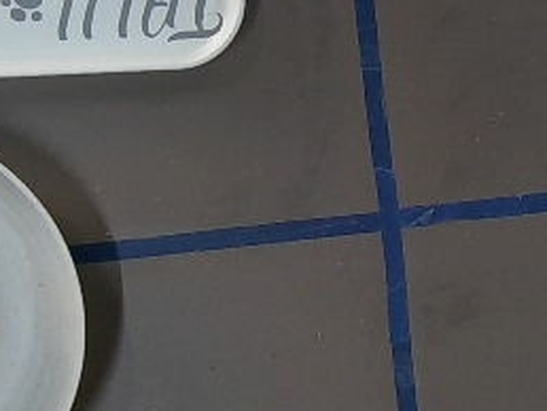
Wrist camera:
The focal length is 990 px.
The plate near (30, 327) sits 49.4 cm from the camera.
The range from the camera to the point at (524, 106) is 48.9 cm.
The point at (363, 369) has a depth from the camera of 49.3 cm.
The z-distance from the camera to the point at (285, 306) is 49.4 cm.
